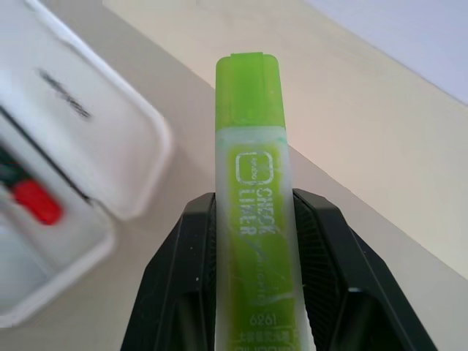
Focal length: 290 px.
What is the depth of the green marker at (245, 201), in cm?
8.4
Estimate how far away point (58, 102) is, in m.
0.203
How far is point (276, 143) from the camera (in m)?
0.092
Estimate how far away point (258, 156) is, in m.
0.090
